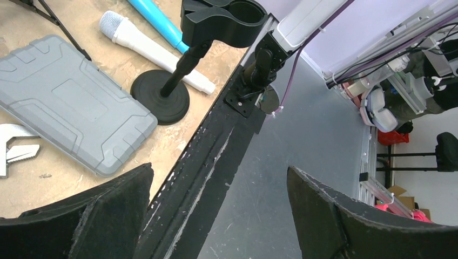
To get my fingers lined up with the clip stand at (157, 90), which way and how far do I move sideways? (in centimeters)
left 12.7 centimeters
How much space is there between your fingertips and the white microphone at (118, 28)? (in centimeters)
36.3 centimeters
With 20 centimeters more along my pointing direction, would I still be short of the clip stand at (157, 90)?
yes
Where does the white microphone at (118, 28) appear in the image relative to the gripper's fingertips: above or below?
above
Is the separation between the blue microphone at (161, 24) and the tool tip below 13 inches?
no
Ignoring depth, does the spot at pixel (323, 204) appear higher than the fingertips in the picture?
no
